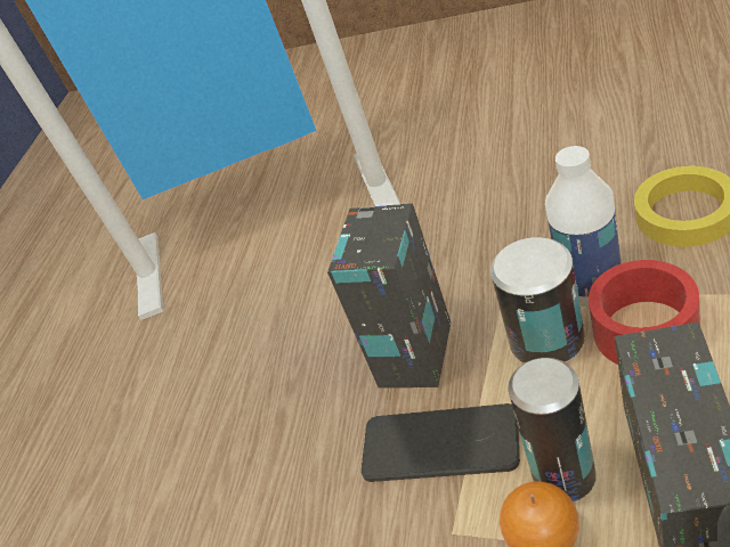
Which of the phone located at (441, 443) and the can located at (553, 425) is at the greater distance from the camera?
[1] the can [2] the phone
2
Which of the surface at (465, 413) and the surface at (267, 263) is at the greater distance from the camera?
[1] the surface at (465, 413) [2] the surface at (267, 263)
2
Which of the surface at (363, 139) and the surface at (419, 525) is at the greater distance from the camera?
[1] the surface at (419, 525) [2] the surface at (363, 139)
2
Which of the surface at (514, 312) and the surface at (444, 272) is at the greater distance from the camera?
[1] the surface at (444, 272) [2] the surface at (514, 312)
1
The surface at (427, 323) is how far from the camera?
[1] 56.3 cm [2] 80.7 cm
2
